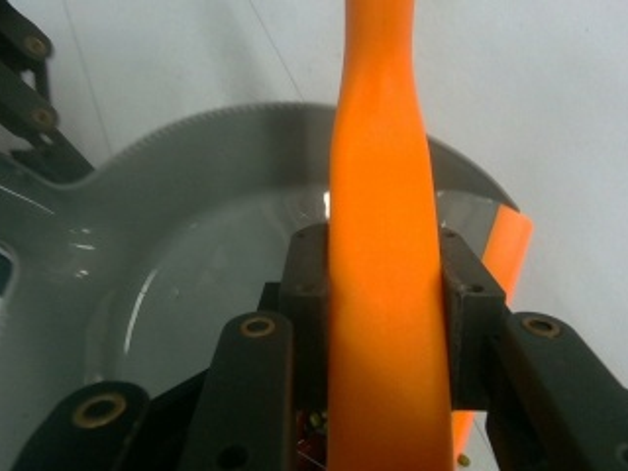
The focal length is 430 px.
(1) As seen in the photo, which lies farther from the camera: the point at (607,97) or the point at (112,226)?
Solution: point at (607,97)
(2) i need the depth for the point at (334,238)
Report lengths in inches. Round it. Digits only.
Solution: 4
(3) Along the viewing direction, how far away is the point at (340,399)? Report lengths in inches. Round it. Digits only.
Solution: 3
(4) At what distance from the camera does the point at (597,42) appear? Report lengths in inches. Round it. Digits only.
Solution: 8
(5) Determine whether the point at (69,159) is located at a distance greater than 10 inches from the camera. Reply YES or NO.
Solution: NO
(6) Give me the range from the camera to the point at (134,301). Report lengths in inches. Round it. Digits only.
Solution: 7
